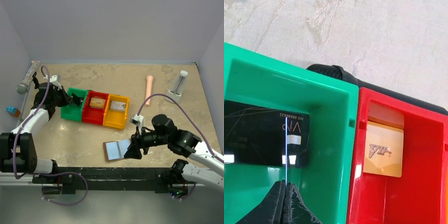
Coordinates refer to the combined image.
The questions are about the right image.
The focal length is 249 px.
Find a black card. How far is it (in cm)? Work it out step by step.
Location: (251, 135)
Edges: (259, 165), (269, 109)
Apparent span = sqrt((269 - 259)^2 + (165 - 109)^2) = 57 px
Physical span: about 5.3 cm
Distance from the camera = focal length * physical span / apparent span = 249 * 5.3 / 57 = 23.2 cm
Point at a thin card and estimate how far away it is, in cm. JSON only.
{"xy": [281, 145], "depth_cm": 23.6}
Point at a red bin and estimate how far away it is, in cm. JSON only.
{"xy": [390, 209], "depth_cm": 30.4}
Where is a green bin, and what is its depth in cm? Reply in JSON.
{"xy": [327, 177], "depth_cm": 22.0}
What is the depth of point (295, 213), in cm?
9.5
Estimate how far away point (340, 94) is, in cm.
21.5
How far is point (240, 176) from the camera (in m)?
0.244
